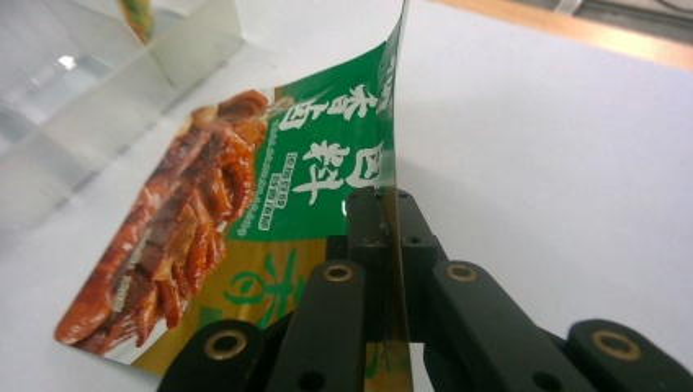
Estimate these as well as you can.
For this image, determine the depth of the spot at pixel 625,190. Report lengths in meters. About 0.188 m from the camera.
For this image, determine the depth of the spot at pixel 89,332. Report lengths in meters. About 0.178 m from the camera.
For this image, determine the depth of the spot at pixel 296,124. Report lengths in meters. About 0.221 m from the camera.
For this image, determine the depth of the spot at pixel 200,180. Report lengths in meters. About 0.212 m from the camera.
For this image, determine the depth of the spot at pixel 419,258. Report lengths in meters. About 0.078 m from the camera.
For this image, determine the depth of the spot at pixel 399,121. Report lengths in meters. About 0.233 m from the camera.
